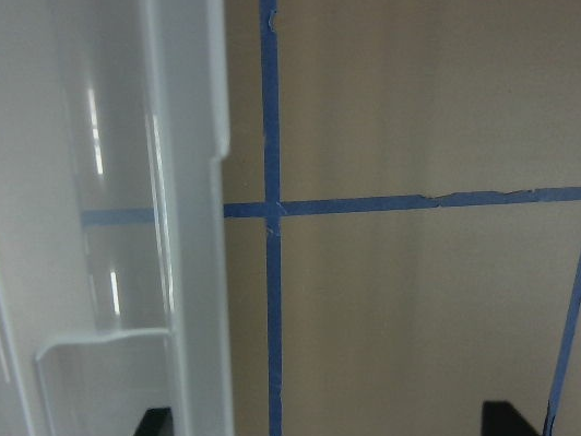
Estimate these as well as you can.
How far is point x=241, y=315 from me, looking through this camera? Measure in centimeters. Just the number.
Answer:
35.9
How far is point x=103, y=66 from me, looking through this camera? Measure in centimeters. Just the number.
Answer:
29.3
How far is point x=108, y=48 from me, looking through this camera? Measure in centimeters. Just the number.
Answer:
29.1
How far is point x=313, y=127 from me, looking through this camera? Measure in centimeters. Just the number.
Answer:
32.4
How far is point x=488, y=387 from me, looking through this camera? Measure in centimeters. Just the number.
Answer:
41.5
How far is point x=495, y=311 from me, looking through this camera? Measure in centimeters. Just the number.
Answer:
39.1
